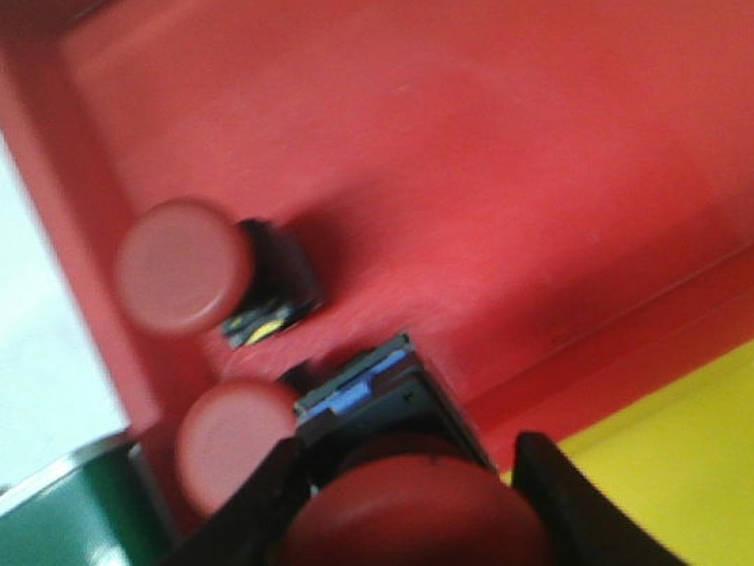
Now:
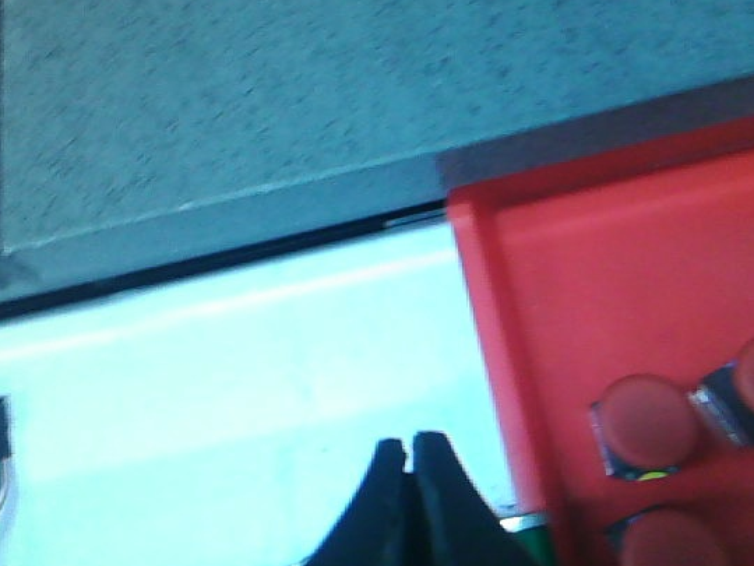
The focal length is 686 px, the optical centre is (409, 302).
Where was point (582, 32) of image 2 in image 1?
out of view
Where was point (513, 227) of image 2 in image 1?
[83, 53]
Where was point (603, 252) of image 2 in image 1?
[201, 54]
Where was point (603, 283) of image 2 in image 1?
[210, 96]
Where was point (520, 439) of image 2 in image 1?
[116, 336]
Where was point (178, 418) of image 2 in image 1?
out of view
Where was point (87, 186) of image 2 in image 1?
out of view
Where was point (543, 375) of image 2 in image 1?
hidden
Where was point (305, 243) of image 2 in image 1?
out of view
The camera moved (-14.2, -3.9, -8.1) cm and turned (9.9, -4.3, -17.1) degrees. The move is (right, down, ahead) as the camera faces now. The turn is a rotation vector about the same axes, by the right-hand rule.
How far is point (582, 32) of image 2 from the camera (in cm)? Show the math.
In image 1: out of view, so can't triangulate
Depth: about 31.0 cm
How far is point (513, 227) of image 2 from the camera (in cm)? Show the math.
In image 1: (83, 53)
Lens distortion: small
Corrected for the turn = (83, 53) rotated by (-9.9, 4.3, 17.1) degrees = (222, 114)
Disparity in x = 222 - 513 = -291 px
Pixels from centre = 222 - 409 = -187 px
Depth = (focal length * move right - pixels from centre * move ahead) / disparity = (686 * (-14.2) - (-187) * (-8.1)) / (-291) = (-9741.2 - 1514.7) / (-291) = -11255.9 / (-291) = 38.7 cm
